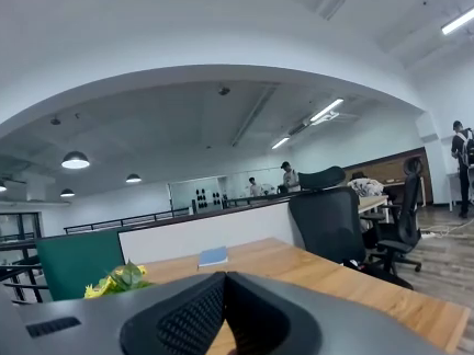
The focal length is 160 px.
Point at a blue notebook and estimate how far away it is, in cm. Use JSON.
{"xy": [212, 256], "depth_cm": 82.4}
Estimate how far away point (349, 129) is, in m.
4.219
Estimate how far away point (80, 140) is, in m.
3.922
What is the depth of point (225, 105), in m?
4.083
